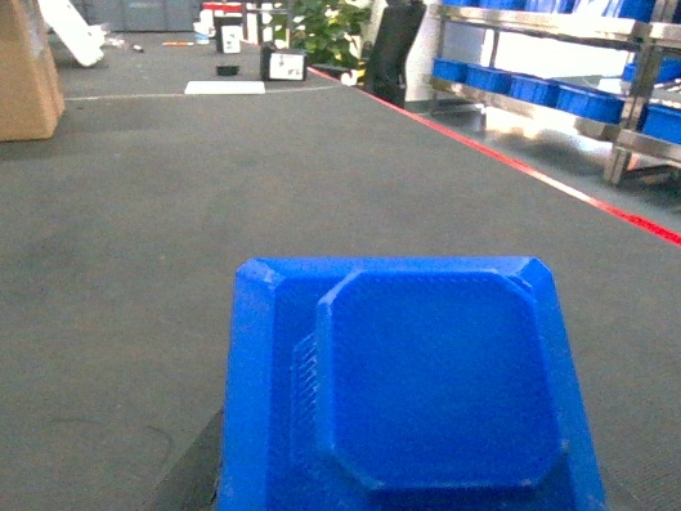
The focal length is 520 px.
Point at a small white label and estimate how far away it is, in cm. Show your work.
Position in the image: (285, 65)
Edges: (269, 65), (304, 67)
Apparent span = √((304 - 269)² + (67 - 65)²) = 35 px
True span ≈ 10.2 cm
Depth = focal length × true span / apparent span = 520 × 10.2 / 35 = 151.5 cm
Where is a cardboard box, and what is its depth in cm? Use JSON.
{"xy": [13, 80], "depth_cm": 89.8}
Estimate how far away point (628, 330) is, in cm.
50.2
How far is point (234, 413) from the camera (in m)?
0.064
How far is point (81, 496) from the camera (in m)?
0.320
